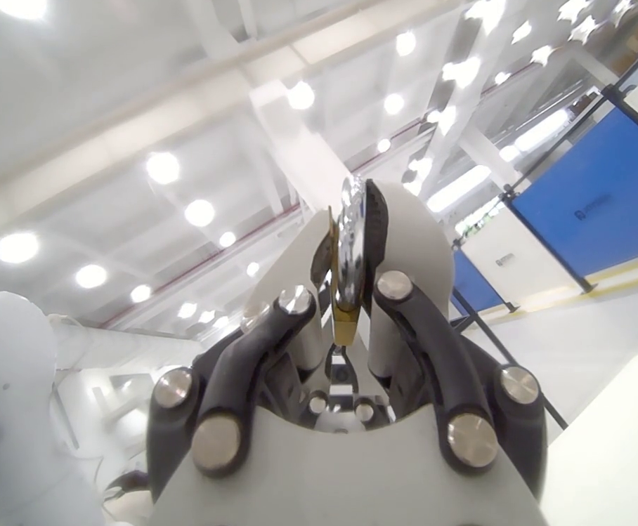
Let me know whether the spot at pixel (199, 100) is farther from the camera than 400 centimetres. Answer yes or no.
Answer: No
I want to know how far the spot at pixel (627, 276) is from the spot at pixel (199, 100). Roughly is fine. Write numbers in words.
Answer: Three hundred ninety centimetres
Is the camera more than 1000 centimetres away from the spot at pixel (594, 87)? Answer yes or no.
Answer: No
